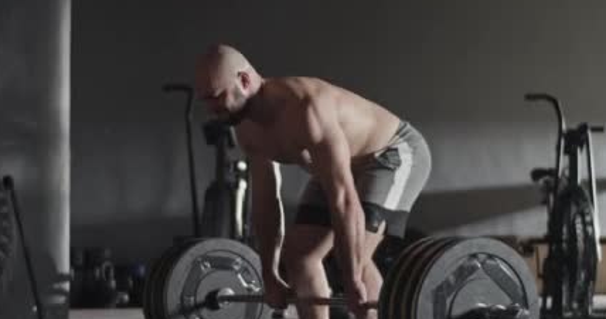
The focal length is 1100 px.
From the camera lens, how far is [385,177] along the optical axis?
9.50ft

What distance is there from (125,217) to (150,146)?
46 centimetres

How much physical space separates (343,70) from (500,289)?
4831mm

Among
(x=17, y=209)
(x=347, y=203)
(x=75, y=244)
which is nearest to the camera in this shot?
(x=347, y=203)

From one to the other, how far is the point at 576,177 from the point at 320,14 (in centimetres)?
281

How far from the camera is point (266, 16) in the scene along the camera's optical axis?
23.4 feet

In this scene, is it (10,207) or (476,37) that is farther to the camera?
(476,37)

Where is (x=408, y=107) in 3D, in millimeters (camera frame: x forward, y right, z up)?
(7530, 718, 357)

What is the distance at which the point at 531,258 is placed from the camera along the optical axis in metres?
7.15

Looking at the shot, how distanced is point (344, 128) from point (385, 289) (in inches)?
18.6

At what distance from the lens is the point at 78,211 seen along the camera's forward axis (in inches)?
258

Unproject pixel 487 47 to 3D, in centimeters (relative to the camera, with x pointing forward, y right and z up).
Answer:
(790, 132, 80)

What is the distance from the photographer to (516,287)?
2.62 m

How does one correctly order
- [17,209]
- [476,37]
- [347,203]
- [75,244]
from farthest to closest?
[476,37] → [75,244] → [17,209] → [347,203]

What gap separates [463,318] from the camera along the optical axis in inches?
99.3

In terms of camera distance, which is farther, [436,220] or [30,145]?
[436,220]

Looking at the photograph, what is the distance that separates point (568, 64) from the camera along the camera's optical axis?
8208 millimetres

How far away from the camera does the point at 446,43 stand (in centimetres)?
775

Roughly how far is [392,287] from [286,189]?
14.9 feet

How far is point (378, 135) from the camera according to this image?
294cm

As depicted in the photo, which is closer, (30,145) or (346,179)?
(346,179)

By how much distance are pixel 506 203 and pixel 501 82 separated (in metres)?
0.86

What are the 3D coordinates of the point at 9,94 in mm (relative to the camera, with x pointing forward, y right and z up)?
(4577, -1223, 271)
